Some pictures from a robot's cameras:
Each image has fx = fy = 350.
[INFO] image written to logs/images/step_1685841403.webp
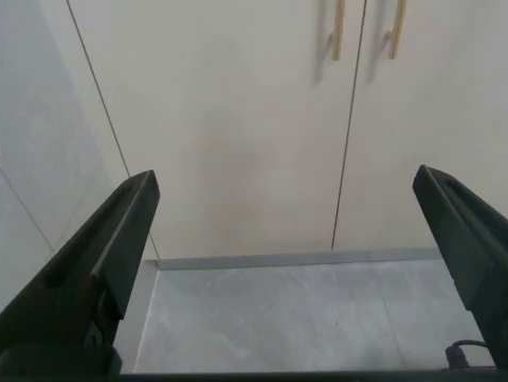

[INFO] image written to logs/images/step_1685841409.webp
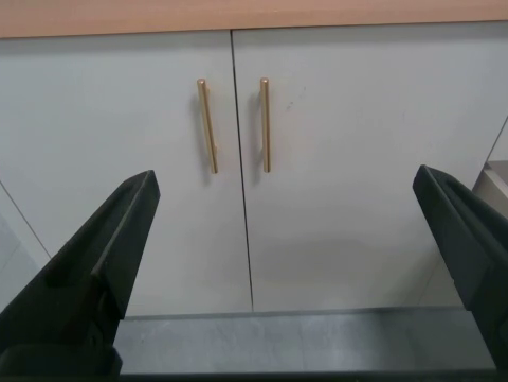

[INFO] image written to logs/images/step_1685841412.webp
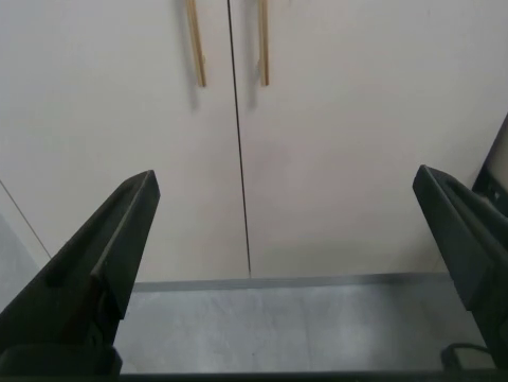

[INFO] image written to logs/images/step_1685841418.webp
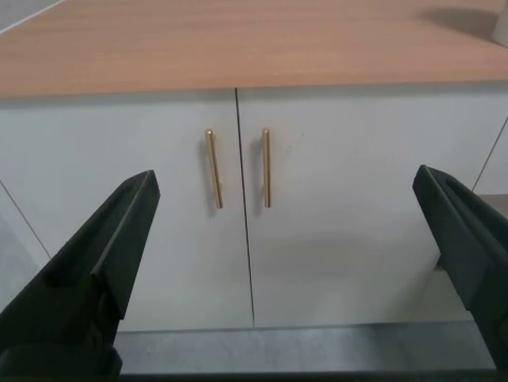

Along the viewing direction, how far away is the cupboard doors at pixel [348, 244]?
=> Somewhere near 26.5 inches.
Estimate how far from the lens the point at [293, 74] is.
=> Somewhere near 16.8 inches.
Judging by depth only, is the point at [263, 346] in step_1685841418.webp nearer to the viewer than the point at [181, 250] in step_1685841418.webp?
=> No.
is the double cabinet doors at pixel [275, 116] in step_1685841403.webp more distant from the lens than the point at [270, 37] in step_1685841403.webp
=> Yes.
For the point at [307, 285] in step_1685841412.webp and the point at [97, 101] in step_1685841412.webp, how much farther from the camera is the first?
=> 13.7 inches farther.
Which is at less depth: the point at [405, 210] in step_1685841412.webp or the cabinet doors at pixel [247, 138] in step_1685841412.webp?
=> Looks like the cabinet doors at pixel [247, 138] in step_1685841412.webp.
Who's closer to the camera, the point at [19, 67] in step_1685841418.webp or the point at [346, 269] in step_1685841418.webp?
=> The point at [19, 67] in step_1685841418.webp is closest.
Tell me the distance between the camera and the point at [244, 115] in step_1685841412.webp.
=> It's about 19.3 inches away.
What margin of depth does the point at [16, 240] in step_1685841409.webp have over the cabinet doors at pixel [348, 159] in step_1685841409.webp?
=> Something like 3.2 inches.
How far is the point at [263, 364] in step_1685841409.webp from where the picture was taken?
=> Its depth is about 32.3 inches.
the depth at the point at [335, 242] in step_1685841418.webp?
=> 26.4 inches.
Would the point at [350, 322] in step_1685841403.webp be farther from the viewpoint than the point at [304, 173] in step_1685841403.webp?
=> Yes.
